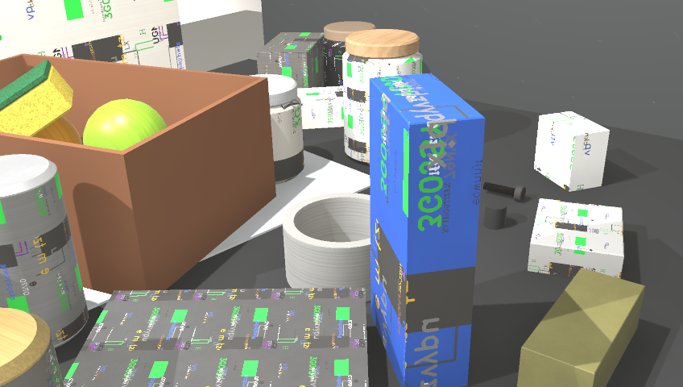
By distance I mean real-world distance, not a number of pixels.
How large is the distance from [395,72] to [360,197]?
187 millimetres

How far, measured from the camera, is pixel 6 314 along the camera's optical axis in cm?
27.6

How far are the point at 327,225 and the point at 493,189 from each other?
18.7cm

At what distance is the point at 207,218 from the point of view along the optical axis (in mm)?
571

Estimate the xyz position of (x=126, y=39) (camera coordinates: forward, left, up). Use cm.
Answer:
(120.7, 37.7, 26.9)

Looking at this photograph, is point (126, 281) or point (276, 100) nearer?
point (126, 281)

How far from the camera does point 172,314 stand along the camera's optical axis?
448 millimetres

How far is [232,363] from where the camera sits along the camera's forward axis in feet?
1.319

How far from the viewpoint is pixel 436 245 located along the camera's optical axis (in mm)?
379

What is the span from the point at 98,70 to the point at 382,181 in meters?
0.409

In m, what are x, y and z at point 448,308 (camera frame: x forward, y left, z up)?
(0.399, -0.062, -0.066)

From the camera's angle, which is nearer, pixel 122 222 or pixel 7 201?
pixel 7 201

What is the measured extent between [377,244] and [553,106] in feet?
1.873

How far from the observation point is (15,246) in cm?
42.7

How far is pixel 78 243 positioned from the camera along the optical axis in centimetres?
51.9

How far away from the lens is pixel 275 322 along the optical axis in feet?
1.433

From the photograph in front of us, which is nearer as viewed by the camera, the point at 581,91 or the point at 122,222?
the point at 122,222

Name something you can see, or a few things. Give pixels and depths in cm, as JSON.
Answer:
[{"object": "block", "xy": [582, 333], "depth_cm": 41.6}, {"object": "box", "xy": [571, 151], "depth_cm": 66.1}]
